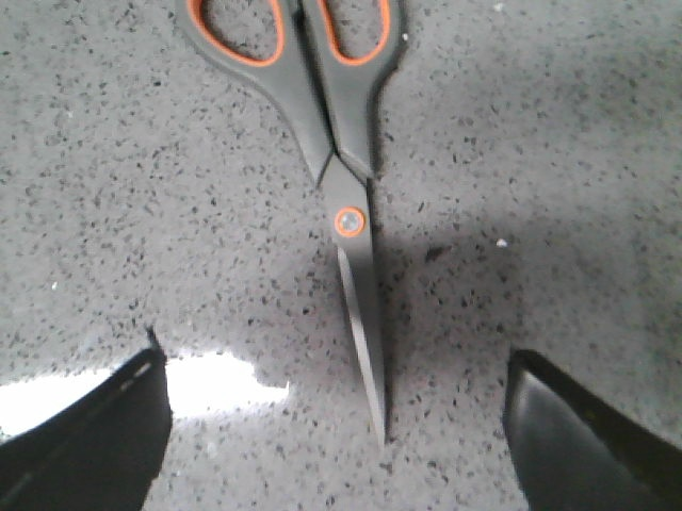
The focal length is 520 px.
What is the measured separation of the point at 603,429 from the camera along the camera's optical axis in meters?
0.084

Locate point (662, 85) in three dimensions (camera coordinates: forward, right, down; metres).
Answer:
(0.192, 0.116, -0.058)

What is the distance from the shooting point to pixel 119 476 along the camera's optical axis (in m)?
0.093

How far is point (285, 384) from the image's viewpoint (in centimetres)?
19.2

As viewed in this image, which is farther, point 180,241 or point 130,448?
point 180,241

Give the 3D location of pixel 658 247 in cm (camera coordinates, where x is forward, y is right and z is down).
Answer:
(18.9, 11.3, 0.1)

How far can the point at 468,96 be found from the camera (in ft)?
0.636

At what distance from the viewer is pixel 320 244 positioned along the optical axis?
19.4cm

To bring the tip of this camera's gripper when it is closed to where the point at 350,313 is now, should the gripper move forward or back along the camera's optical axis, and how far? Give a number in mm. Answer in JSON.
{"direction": "forward", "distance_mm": 68}

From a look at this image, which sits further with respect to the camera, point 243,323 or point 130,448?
point 243,323

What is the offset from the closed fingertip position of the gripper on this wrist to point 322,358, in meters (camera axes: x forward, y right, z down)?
(0.075, -0.009, 0.010)

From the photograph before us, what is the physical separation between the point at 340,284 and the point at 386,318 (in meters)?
0.021

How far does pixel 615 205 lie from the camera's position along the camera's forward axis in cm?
19.0

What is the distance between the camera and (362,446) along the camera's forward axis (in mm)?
190

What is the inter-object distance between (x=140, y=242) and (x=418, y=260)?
104mm

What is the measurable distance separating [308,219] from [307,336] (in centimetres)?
4.3

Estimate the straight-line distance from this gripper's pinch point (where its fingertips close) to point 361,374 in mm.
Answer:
76

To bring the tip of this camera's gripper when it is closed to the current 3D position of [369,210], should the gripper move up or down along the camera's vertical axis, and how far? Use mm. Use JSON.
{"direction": "up", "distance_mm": 44}

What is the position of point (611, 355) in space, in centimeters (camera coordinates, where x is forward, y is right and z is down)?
(18.8, 9.5, 4.0)

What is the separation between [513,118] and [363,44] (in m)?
0.062

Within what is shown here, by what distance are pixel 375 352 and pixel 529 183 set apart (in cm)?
8.3

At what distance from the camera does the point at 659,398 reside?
0.187 m

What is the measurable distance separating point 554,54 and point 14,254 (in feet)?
0.703

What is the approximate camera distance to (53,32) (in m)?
0.201
